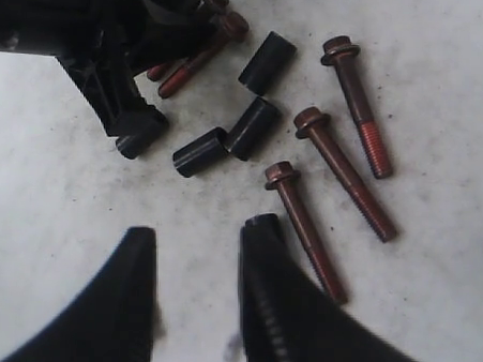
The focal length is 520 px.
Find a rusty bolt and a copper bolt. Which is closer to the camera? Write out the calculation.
Rusty bolt: at (234, 27), depth: about 30.7 cm
Copper bolt: at (341, 51), depth: about 26.5 cm
Comparison: 26.5 < 30.7
Closer to the camera: copper bolt
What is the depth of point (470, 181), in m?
0.232
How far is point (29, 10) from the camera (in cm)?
24.2
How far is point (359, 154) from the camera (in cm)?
26.3
